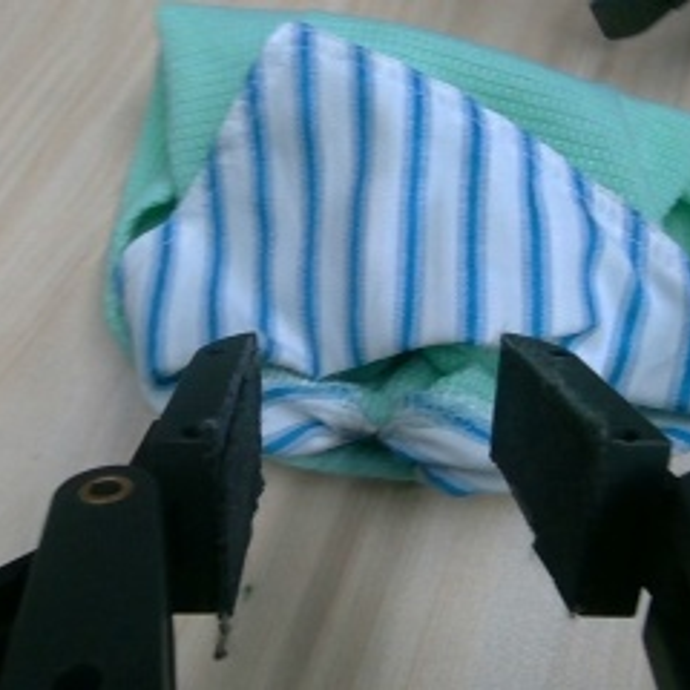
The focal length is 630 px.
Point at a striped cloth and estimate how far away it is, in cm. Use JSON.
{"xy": [386, 234], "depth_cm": 14.2}
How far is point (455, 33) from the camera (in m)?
0.22
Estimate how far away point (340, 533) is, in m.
0.15
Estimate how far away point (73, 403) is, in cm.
16.4
